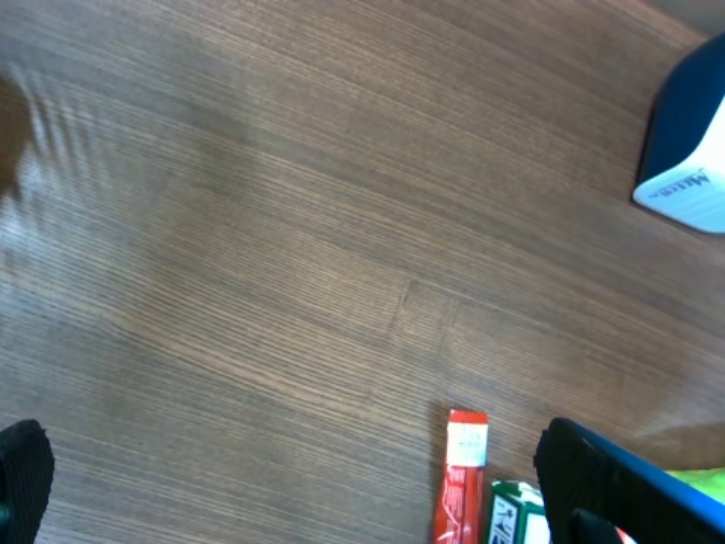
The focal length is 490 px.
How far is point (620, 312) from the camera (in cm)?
34.3
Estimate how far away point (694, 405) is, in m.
0.344
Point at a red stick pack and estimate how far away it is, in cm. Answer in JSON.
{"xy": [462, 490], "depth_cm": 29.9}
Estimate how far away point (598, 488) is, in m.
0.077
